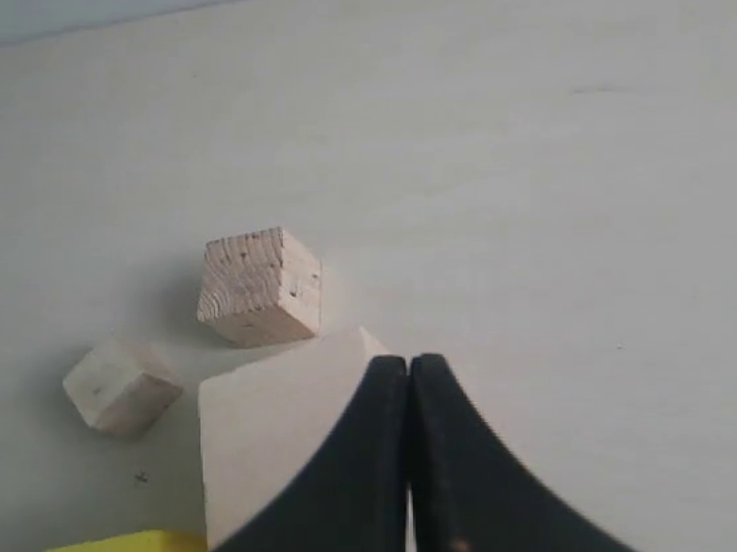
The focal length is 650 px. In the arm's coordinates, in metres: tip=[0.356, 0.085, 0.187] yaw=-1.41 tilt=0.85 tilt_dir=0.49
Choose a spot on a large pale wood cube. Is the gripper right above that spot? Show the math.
Large pale wood cube: pixel (263, 446)
Spot straight below the gripper: (550, 484)
Error right in the picture ≈ -0.108 m
Error up in the picture ≈ 0.010 m
Picture right, in the arm's axes = (cos(yaw), sin(yaw)) = (cos(-1.41), sin(-1.41)) = (0.160, -0.987)
Picture up, in the arm's axes = (-sin(yaw), cos(yaw)) = (0.987, 0.160)
Move = error right × picture right + error up × picture up = -0.108 × (0.160, -0.987) + 0.010 × (0.987, 0.160) = (-0.007, 0.108) m
New position = tip + move = (0.356, 0.085) + (-0.007, 0.108) = (0.349, 0.193) m
Length of the move = √((-0.007)² + 0.108²) = 0.108 m
Lined up (within 0.02 m)? 0.108 ≥ 0.02, so no
